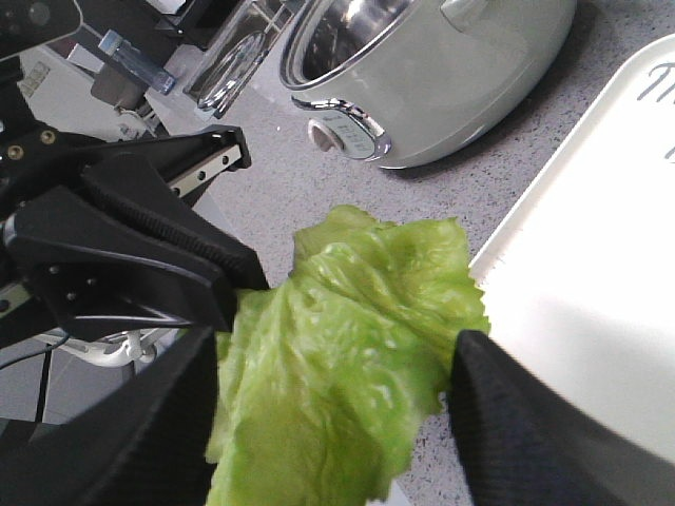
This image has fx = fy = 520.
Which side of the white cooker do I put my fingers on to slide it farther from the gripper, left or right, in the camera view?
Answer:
Left
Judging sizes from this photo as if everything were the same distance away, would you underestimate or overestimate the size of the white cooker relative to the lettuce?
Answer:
Underestimate
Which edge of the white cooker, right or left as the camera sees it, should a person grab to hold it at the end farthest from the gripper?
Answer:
Right
